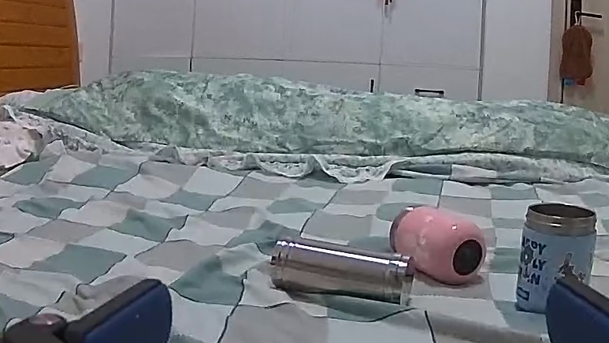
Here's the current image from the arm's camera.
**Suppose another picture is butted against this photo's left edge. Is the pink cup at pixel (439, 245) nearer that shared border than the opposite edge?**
no

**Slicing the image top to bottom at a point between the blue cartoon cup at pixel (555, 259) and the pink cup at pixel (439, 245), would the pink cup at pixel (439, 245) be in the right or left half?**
left

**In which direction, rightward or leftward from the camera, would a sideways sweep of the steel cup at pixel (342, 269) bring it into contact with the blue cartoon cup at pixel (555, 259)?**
rightward

